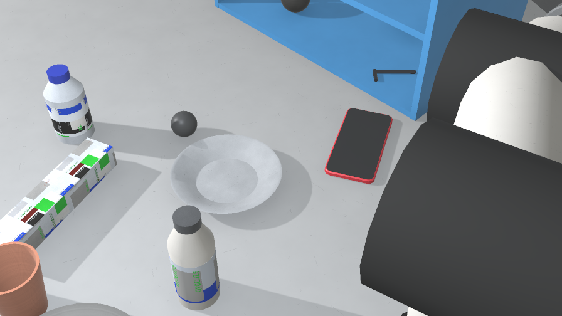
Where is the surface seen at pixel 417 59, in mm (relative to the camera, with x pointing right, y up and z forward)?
(236, 171, 1101)

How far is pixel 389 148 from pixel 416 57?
9.16 inches

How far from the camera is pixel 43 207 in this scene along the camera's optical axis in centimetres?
82.2

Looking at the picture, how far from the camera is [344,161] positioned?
0.923m

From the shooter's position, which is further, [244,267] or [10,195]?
[10,195]

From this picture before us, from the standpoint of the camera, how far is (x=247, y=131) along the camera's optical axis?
0.982m

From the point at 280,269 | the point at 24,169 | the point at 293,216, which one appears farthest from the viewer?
the point at 24,169

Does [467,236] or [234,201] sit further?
[234,201]

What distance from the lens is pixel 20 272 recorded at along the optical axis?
0.749m

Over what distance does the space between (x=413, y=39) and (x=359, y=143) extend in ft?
0.983

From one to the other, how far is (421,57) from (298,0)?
0.335 meters

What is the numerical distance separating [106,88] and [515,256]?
0.882 meters

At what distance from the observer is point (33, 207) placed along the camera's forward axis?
821mm

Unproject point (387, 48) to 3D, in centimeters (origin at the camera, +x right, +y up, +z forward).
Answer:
(18.9, 19.3, 112.4)

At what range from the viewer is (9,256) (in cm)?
73.3

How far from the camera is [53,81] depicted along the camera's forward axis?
897 millimetres

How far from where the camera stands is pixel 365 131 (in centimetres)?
97.0
